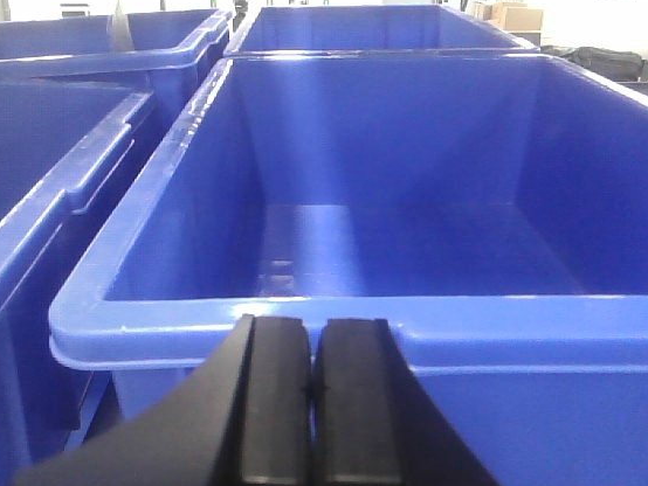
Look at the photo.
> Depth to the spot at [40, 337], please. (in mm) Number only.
270
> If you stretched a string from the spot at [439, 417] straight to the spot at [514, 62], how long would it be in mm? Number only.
590
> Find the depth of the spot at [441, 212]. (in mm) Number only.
651
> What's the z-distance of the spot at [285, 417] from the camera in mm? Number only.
88
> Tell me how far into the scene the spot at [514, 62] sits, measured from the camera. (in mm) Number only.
606
